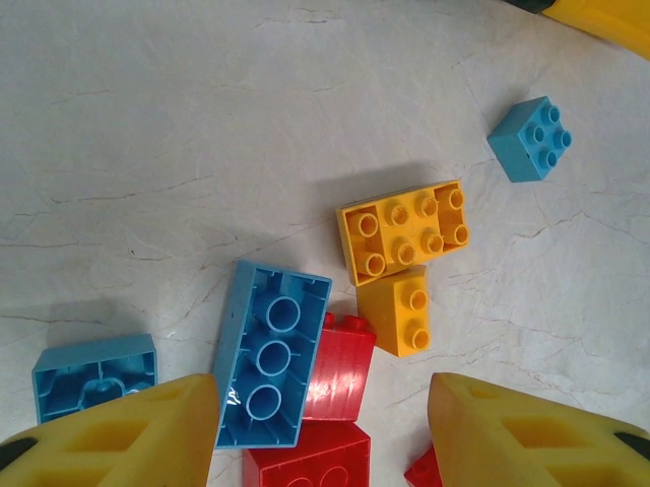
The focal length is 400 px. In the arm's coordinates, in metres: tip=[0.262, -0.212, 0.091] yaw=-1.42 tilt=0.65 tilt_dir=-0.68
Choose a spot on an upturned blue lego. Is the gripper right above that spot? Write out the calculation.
Upturned blue lego: at (269, 355)
Spot straight below the gripper: (246, 341)
Gap right in the picture ≈ 0.010 m
Gap up in the picture ≈ -0.007 m
Picture right, in the arm's axes = (cos(yaw), sin(yaw)) = (cos(-1.42), sin(-1.42)) = (0.150, -0.989)
Picture up, in the arm's axes = (-sin(yaw), cos(yaw)) = (0.989, 0.150)
Move = gap right * picture right + gap up * picture up = 0.010 * (0.150, -0.989) + (-0.007) * (0.989, 0.150) = (-0.005, -0.011) m
New position = tip + move = (0.262, -0.212) + (-0.005, -0.011) = (0.257, -0.223) m
Distance to move = sqrt((-0.005)^2 + (-0.011)^2) = 0.012 m
Lined up (within 0.02 m)? 0.012 < 0.02, so yes
